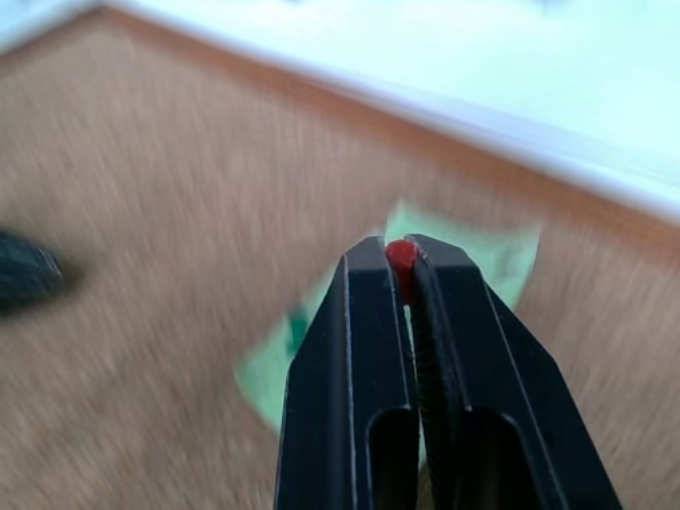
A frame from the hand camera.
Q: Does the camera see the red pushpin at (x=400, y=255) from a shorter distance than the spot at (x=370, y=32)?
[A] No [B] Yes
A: B
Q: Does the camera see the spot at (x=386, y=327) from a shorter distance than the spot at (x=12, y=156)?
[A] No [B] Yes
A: B
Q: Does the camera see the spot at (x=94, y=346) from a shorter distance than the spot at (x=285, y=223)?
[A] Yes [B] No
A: A
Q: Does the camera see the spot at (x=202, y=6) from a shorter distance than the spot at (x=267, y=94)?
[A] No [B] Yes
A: A
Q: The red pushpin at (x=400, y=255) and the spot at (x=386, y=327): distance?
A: 0.023 m.
